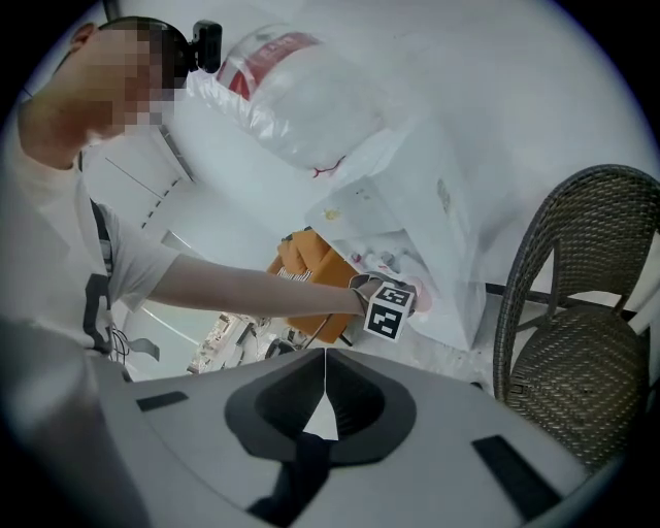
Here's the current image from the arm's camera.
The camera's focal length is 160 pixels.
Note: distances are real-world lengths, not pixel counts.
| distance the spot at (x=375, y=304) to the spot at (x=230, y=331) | 3.5 m. |
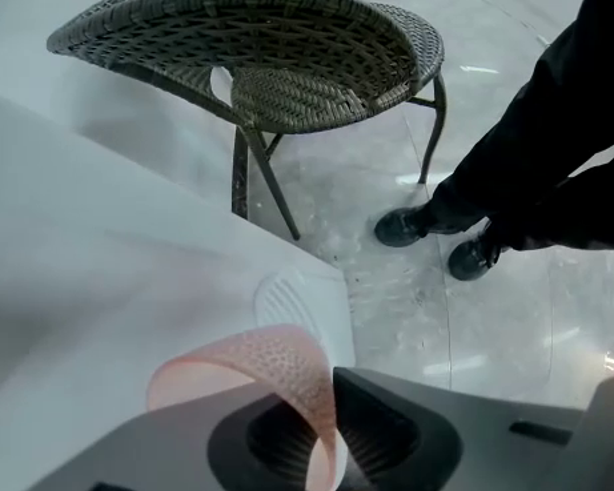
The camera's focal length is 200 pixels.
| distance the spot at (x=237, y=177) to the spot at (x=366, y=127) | 0.5 m. |
